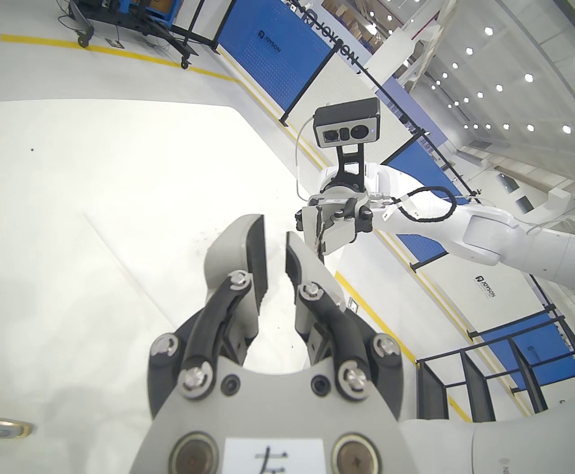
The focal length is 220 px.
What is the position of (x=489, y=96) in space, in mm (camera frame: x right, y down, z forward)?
(4641, -3113, 4283)

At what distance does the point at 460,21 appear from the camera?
355.3 cm

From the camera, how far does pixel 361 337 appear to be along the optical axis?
79mm

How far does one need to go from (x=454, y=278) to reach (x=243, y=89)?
13.721 ft

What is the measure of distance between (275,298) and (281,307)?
0.020 m

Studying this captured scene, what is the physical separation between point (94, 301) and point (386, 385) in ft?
0.926

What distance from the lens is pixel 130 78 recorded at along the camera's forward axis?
1.486 metres

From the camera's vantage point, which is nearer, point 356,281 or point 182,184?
point 182,184

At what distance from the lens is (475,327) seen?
133.65 inches

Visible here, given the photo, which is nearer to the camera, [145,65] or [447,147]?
[145,65]

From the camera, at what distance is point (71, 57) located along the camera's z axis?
1228 mm

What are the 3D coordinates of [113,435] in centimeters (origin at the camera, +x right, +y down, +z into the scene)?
(-15.3, 18.4, 18.0)

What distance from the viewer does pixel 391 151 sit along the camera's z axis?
261.5cm

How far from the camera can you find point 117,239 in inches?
10.54

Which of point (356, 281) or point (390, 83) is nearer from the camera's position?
point (356, 281)

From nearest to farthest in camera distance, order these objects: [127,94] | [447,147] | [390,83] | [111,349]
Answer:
1. [111,349]
2. [127,94]
3. [390,83]
4. [447,147]

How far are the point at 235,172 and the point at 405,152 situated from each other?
2.767 metres

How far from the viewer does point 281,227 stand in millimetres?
523

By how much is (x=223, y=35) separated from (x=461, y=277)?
16.296ft

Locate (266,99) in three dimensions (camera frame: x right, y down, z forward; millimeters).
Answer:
(-181, -1978, 3030)

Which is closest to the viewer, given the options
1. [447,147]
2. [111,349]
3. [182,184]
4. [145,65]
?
[111,349]

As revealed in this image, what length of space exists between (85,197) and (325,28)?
11.570 ft

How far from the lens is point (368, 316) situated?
6.035 ft
